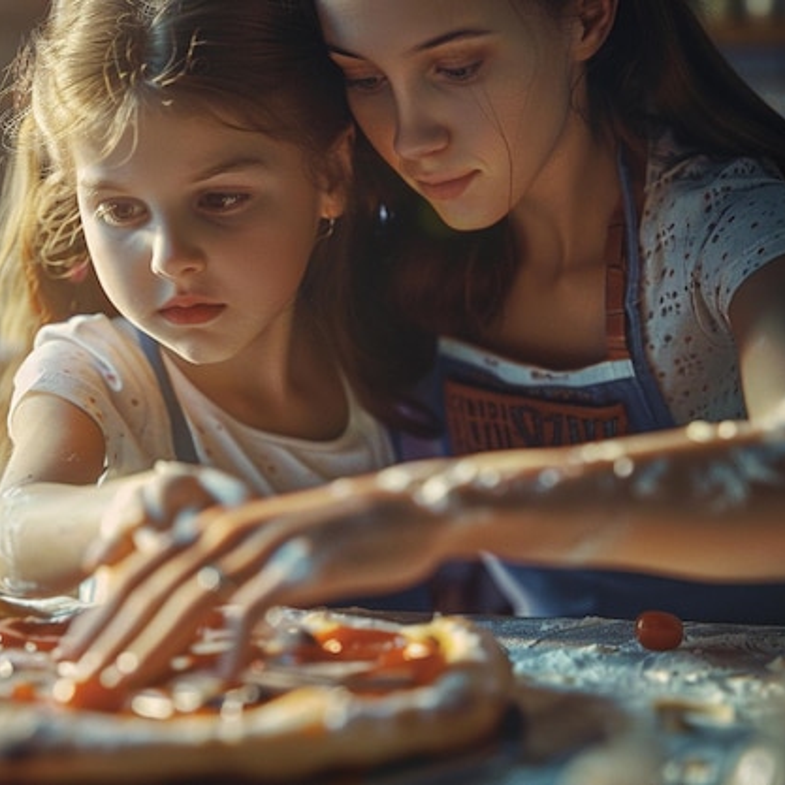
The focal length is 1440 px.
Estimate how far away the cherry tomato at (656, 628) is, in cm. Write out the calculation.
Edge pixels: (634, 631), (684, 631)
Physical span ≈ 2.8 cm
Span in the image = 684 − 634 = 50 px
Distance from the camera = focal length × physical span / span in the image = 1440 × 2.8 / 50 = 80.6 cm
